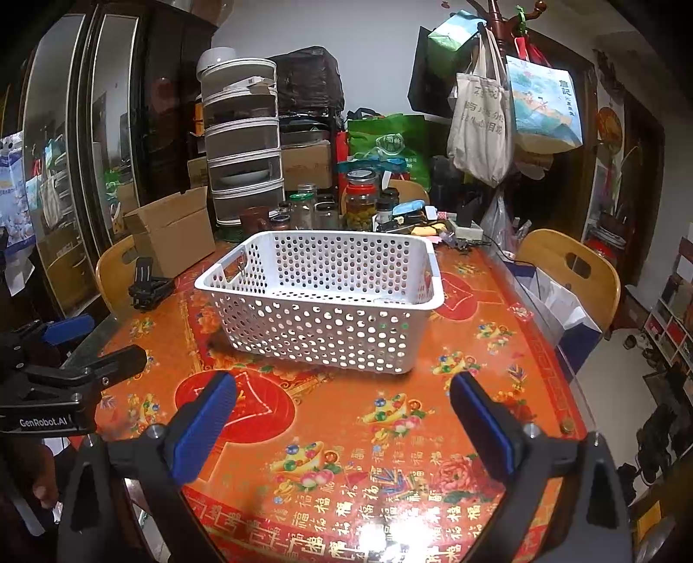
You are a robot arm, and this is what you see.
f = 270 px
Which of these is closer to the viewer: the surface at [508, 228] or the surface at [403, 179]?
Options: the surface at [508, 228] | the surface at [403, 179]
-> the surface at [508, 228]
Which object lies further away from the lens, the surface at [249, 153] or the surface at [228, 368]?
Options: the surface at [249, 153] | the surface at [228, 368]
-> the surface at [249, 153]
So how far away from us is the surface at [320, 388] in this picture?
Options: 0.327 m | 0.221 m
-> 0.327 m
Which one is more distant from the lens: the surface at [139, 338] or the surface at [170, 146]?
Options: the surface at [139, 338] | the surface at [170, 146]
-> the surface at [170, 146]
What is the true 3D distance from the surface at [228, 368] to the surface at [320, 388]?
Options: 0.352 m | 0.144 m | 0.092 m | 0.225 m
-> 0.144 m
